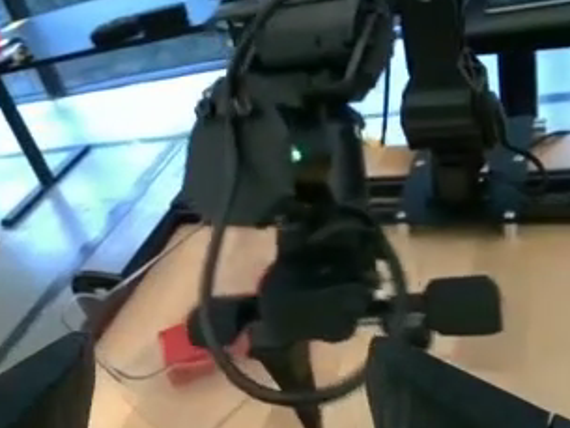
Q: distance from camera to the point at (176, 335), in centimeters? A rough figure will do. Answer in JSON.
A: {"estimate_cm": 61}
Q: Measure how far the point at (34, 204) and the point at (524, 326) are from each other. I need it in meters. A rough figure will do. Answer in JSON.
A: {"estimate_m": 2.99}
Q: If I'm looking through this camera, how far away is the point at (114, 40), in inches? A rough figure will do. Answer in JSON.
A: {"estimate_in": 83}
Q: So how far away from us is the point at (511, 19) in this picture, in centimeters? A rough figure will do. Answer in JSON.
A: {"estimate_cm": 94}
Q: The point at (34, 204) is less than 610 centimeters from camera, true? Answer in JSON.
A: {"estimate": true}
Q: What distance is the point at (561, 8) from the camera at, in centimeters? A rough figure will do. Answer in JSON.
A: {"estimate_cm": 92}
